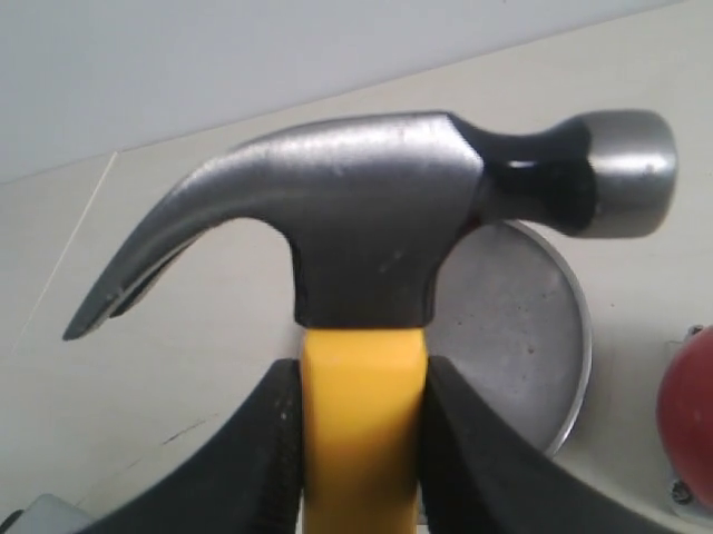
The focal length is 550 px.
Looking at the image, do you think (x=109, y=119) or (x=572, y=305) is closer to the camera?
(x=572, y=305)

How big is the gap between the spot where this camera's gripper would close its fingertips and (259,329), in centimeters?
35.9

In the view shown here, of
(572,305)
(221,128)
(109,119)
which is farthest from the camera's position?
(109,119)

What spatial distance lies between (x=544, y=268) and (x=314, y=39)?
1.019ft

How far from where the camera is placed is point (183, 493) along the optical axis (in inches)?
2.72

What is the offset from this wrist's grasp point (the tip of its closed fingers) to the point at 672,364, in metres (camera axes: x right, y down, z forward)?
(0.131, 0.016, 0.111)

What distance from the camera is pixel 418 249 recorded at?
8.8 cm

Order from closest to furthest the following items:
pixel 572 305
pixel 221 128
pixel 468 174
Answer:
1. pixel 468 174
2. pixel 572 305
3. pixel 221 128

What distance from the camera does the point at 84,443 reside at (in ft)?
1.751

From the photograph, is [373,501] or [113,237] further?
[113,237]

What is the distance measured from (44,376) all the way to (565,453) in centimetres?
58.1

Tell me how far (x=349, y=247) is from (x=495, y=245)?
28.6 centimetres

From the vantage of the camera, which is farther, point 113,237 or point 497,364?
point 113,237

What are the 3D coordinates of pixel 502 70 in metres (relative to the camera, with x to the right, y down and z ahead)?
(0.121, -0.144, 0.451)

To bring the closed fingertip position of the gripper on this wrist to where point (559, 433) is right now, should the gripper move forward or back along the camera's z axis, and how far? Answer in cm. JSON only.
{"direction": "forward", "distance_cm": 16.0}

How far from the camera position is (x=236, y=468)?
75 millimetres

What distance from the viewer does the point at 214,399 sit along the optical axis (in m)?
0.458

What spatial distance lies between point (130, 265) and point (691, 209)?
12.45 inches

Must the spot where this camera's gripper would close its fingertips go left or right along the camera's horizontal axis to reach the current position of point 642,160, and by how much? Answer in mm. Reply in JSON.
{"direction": "right", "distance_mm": 38}

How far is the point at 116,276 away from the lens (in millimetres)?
101

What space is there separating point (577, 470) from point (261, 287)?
0.984 feet

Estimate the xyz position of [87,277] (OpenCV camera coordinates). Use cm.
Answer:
(-33.5, 3.9, 69.3)

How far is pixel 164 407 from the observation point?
1.612 ft

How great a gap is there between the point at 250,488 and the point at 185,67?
59.7cm

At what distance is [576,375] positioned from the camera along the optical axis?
29.0 cm

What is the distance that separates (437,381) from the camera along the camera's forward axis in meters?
0.102

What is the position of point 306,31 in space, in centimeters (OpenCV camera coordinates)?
(-4.4, -19.6, 50.2)
